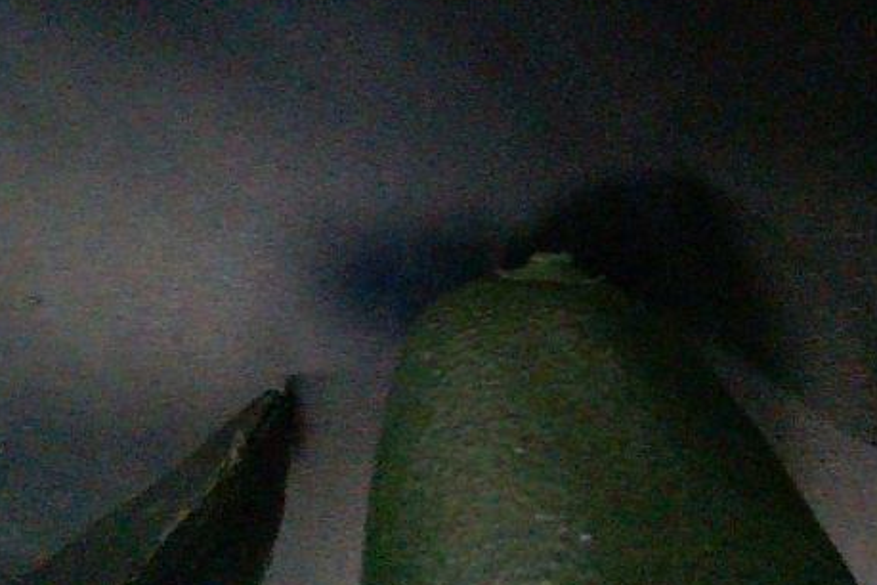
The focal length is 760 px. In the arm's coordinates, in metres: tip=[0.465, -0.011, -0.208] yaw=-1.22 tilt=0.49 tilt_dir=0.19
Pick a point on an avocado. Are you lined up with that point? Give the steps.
Avocado: pixel (587, 553)
Where the gripper would land: (589, 424)
Gap right in the image ≈ -0.008 m
Gap up in the image ≈ 0.002 m
Image right, in the arm's axes = (cos(yaw), sin(yaw)) = (cos(-1.22), sin(-1.22)) = (0.344, -0.939)
Image up, in the arm's axes = (-sin(yaw), cos(yaw)) = (0.939, 0.344)
Move = gap right · image right + gap up · image up = -0.008 · (0.344, -0.939) + 0.002 · (0.939, 0.344) = (-0.001, 0.008) m
Target = tip + move = (0.465, -0.011) + (-0.001, 0.008) = (0.464, -0.003) m
Length of the move = √((-0.001)² + 0.008²) = 0.008 m
Lined up (within 0.02 m)? 0.008 < 0.02, so yes
